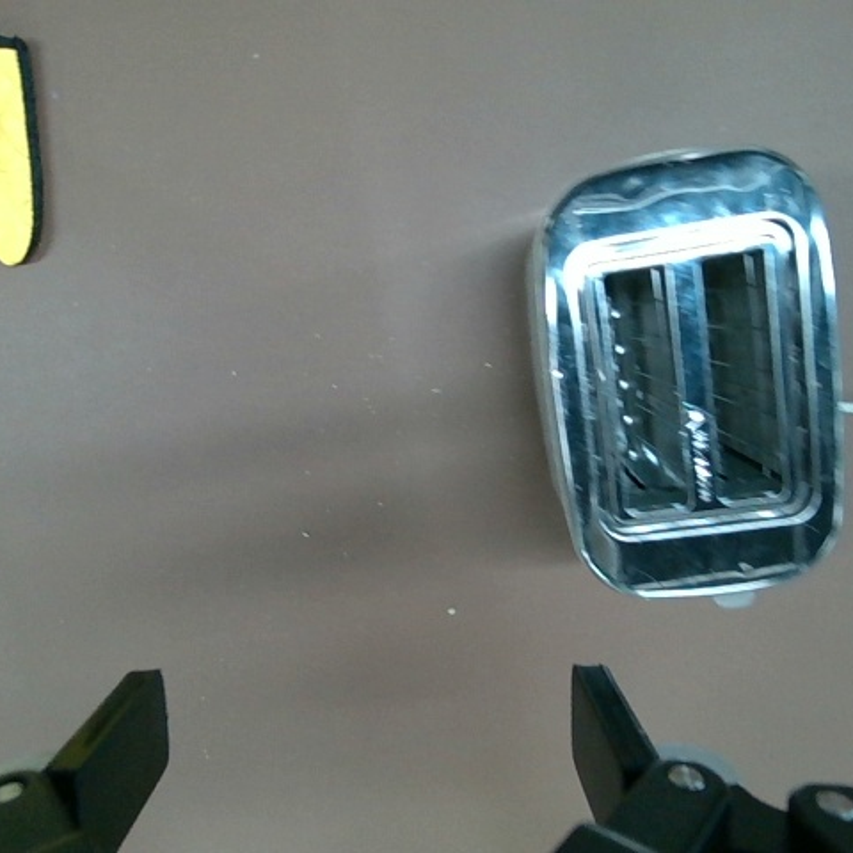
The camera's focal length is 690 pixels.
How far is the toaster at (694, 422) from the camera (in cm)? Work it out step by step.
Real span ≈ 25.3 cm
Edges: (667, 154), (712, 596)
Apparent span = √((712 - 667)² + (596 - 154)²) = 444 px
Distance from the camera = focal length × real span / apparent span = 690 × 25.3 / 444 = 39.3 cm
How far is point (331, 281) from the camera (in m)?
0.570
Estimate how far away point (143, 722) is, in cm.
13.8
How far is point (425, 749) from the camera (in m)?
0.627
